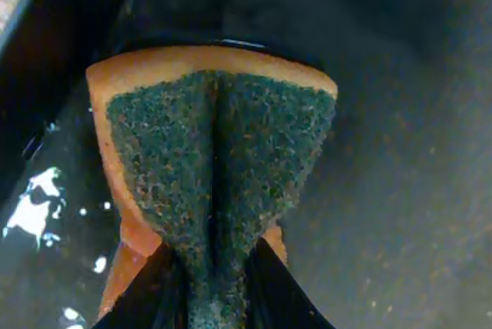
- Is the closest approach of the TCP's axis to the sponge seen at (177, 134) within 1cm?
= No.
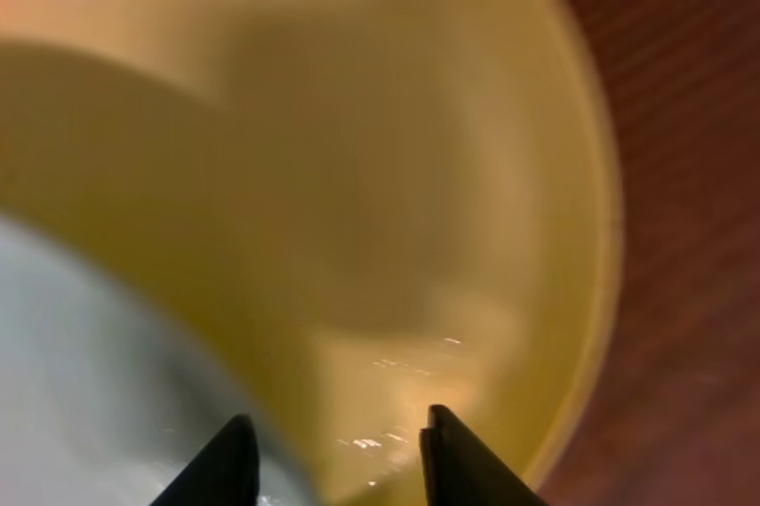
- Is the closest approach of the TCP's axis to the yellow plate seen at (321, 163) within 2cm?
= No.
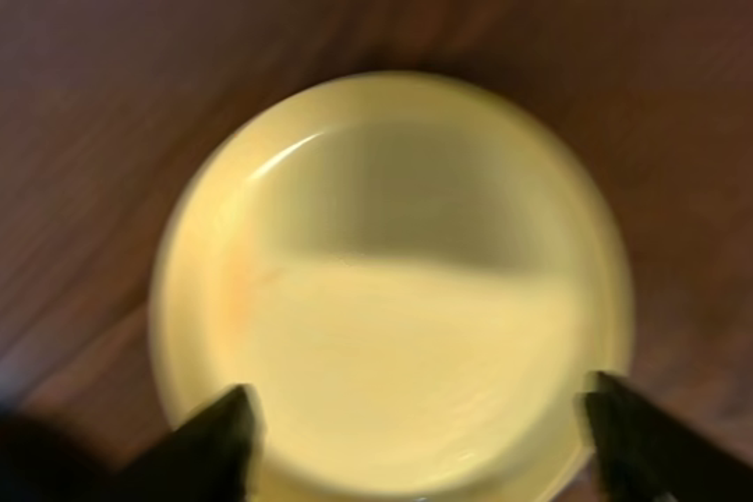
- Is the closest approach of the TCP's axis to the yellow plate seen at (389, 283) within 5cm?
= Yes.
